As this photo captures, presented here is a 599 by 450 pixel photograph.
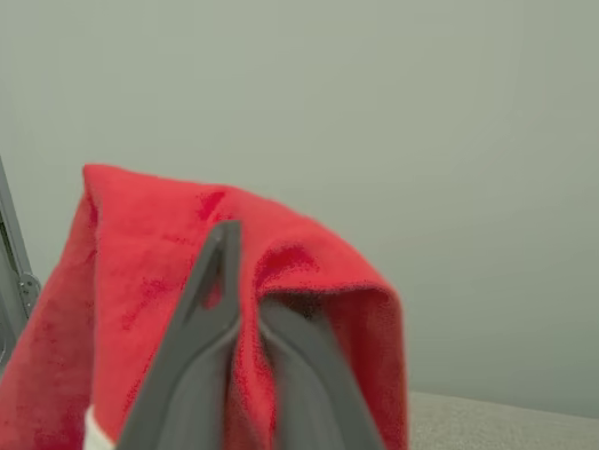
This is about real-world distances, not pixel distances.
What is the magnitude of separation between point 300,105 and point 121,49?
0.762ft

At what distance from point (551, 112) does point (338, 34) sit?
0.231 metres

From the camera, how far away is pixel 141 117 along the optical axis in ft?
2.289

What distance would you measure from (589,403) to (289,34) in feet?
1.904

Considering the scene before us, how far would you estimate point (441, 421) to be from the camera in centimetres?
44.3

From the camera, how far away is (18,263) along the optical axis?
0.855m

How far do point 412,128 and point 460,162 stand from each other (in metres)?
0.064

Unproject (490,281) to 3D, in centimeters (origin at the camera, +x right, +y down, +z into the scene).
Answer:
(22.5, 6.6, 69.7)

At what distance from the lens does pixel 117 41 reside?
658mm

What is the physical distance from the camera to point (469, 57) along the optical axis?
23.15 inches

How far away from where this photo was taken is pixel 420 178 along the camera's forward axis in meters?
0.657

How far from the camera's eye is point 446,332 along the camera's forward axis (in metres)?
0.745

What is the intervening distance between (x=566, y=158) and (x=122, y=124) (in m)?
0.519

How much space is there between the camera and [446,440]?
42.5 centimetres

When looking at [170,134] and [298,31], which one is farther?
[170,134]

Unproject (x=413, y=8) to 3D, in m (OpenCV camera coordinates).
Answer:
(0.114, -0.221, 0.578)

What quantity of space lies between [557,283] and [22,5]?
0.731 m

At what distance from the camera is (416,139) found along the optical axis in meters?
0.637

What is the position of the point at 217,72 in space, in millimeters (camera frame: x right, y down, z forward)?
(-97, -181, 649)
